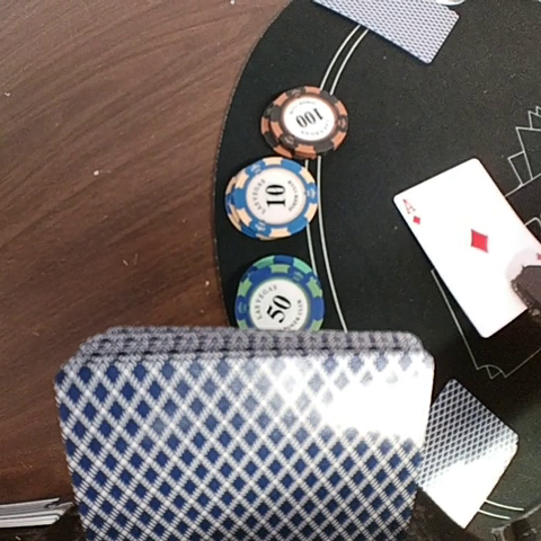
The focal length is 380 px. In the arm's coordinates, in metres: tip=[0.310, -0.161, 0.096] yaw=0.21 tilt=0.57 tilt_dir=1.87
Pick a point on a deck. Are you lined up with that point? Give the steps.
Deck: at (241, 440)
Spot straight below the gripper: (254, 478)
Gap right in the picture ≈ 0.001 m
Gap up in the picture ≈ 0.022 m
Picture right, in the arm's axes = (cos(yaw), sin(yaw)) = (cos(0.21), sin(0.21)) = (0.978, 0.208)
Picture up, in the arm's axes = (-sin(yaw), cos(yaw)) = (-0.208, 0.978)
Move = gap right × picture right + gap up × picture up = 0.001 × (0.978, 0.208) + 0.022 × (-0.208, 0.978) = (-0.004, 0.022) m
Goal = tip + move = (0.310, -0.161) + (-0.004, 0.022) = (0.306, -0.139) m
Distance to move = √((-0.004)² + 0.022²) = 0.022 m
Lined up (within 0.02 m)? 0.022 ≥ 0.02, so no
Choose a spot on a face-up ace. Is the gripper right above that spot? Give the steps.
Face-up ace: at (472, 242)
Spot straight below the gripper: (254, 478)
Gap right in the picture ≈ 0.111 m
Gap up in the picture ≈ 0.085 m
Picture right, in the arm's axes = (cos(yaw), sin(yaw)) = (cos(0.21), sin(0.21)) = (0.978, 0.208)
Picture up, in the arm's axes = (-sin(yaw), cos(yaw)) = (-0.208, 0.978)
Move = gap right × picture right + gap up × picture up = 0.111 × (0.978, 0.208) + 0.085 × (-0.208, 0.978) = (0.091, 0.106) m
Goal = tip + move = (0.310, -0.161) + (0.091, 0.106) = (0.401, -0.055) m
Distance to move = √(0.091² + 0.106²) = 0.140 m
Lined up (within 0.02 m)? 0.140 ≥ 0.02, so no
